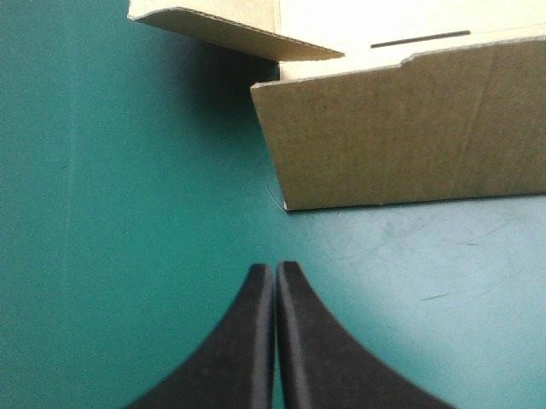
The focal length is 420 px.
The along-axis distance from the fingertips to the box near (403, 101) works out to 7 centimetres.
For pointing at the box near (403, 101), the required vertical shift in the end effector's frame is up.
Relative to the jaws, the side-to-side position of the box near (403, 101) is 5 centimetres right.
